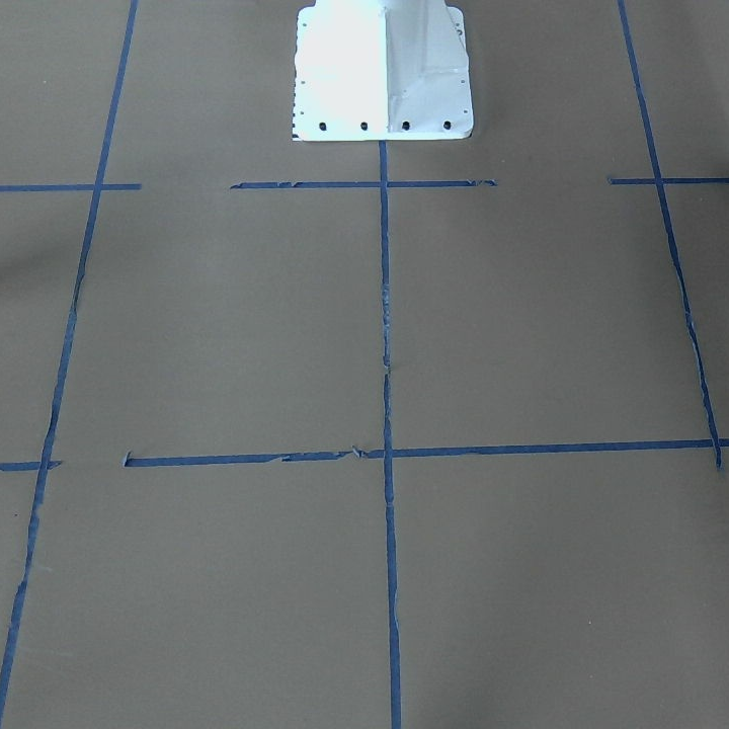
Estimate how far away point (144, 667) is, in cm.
72.8
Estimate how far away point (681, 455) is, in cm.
85.0
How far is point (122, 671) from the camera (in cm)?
72.8
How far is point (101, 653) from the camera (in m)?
0.73
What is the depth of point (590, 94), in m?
1.08
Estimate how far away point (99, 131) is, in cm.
101.3
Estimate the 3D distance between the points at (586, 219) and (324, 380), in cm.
43.1
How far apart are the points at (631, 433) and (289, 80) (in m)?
0.73
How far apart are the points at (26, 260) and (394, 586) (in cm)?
64.3
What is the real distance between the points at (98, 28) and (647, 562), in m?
1.11
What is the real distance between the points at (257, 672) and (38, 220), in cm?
66.9
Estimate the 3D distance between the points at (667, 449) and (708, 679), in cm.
25.7
